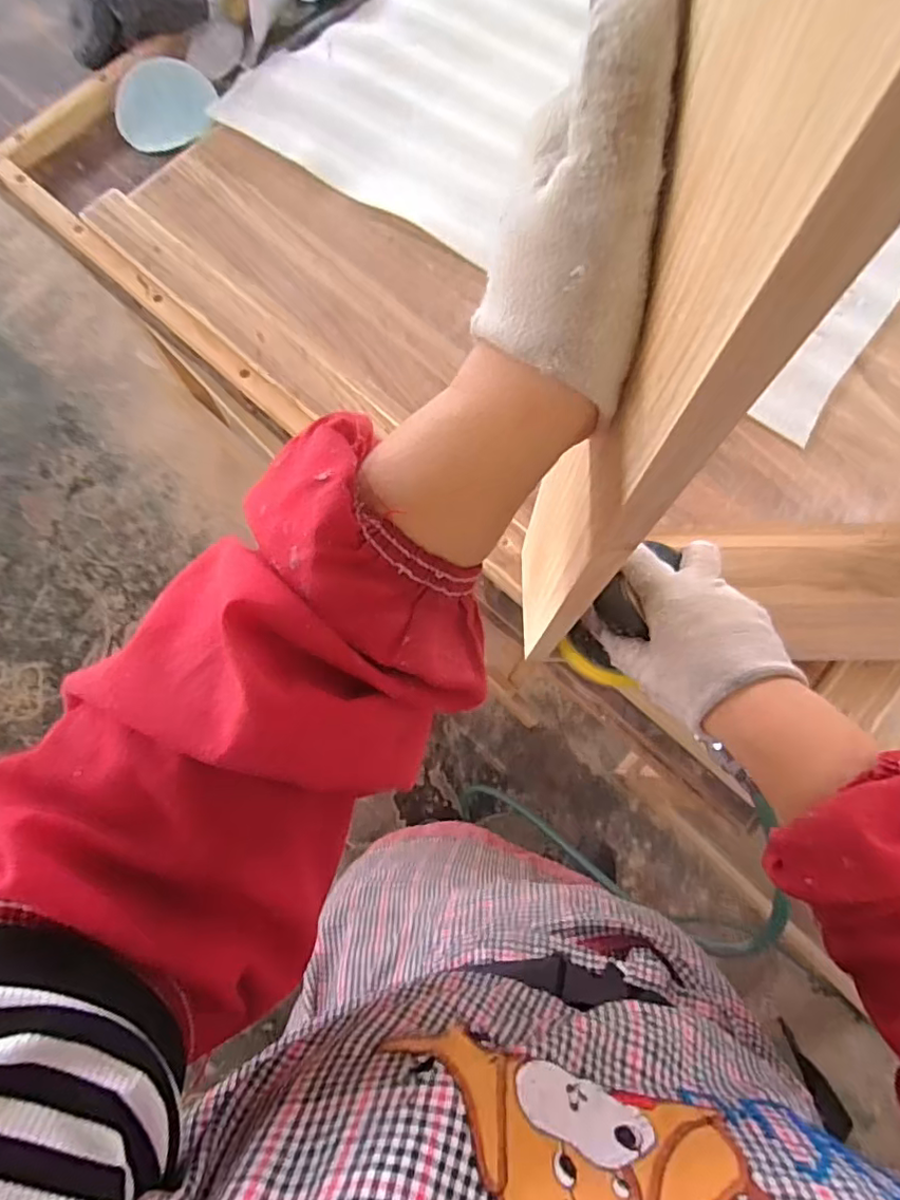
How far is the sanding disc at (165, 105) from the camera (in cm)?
70.1
